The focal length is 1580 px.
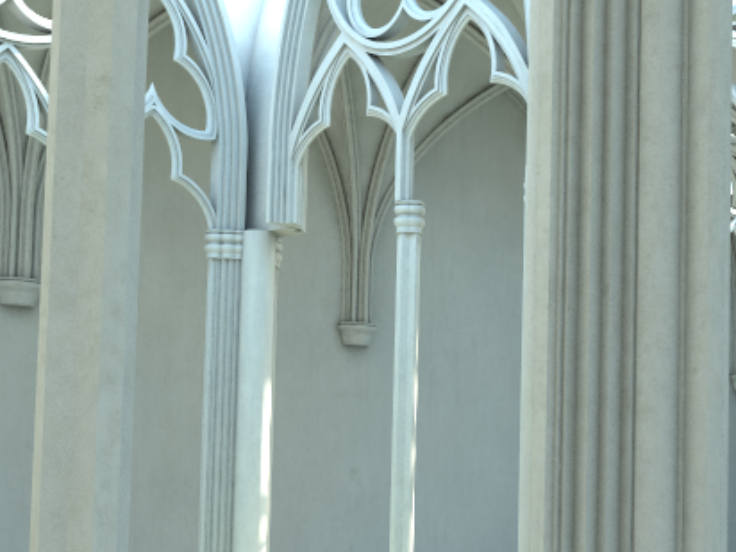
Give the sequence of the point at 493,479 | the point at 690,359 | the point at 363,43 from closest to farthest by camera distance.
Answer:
the point at 690,359
the point at 363,43
the point at 493,479

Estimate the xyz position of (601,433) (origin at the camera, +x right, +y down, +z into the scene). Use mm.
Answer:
(604, 407, 4060)

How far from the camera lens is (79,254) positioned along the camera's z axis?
3.21 meters

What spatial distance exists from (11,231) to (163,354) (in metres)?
2.28

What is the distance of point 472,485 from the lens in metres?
21.0

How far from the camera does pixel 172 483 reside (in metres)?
18.1

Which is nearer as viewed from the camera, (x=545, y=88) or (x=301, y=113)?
(x=545, y=88)

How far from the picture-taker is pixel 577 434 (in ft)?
13.3

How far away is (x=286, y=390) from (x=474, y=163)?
14.7 feet

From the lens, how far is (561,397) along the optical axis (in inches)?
160

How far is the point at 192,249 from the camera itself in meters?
18.6

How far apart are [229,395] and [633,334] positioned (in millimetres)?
9678

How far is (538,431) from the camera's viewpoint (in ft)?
13.4

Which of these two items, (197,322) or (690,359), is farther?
(197,322)

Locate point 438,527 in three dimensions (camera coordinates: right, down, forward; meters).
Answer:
(0.92, 3.30, 20.58)

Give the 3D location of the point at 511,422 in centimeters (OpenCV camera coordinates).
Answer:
(198, 201, 2163)

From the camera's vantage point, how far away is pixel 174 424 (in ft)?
59.6

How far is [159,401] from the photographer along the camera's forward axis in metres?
18.1

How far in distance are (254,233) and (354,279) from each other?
6.31 meters

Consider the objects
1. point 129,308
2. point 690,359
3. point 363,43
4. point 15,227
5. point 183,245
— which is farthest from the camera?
point 183,245

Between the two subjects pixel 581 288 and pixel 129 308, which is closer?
pixel 129 308

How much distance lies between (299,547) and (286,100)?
7.40 m

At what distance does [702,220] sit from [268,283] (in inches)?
382
